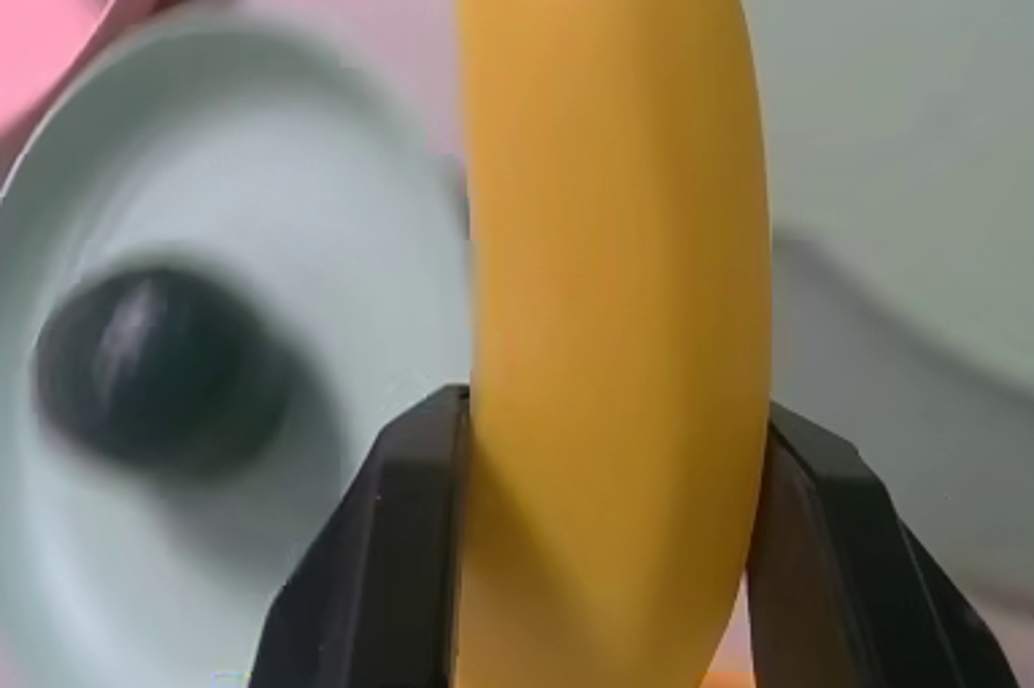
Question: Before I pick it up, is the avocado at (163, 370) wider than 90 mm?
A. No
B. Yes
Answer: A

